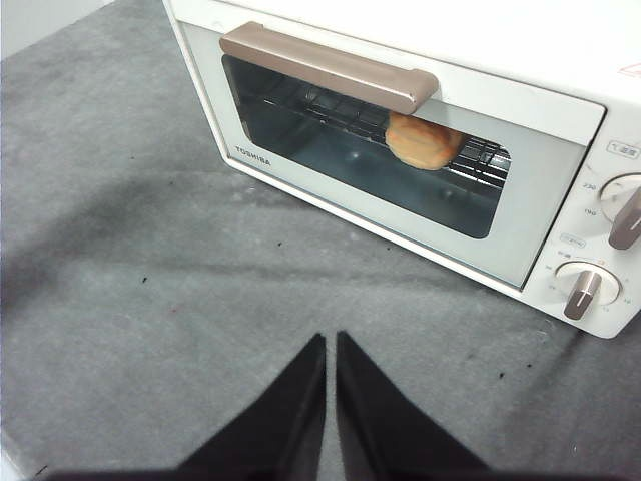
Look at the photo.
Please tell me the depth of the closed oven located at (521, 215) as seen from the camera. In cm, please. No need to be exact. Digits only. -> 27
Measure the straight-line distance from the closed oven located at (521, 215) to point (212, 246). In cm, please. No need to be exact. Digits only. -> 27
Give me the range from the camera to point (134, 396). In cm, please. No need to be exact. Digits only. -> 34
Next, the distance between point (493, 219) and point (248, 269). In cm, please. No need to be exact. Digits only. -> 21
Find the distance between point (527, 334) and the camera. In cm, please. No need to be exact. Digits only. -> 34
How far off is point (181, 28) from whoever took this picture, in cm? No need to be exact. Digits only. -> 35
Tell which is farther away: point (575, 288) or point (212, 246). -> point (212, 246)
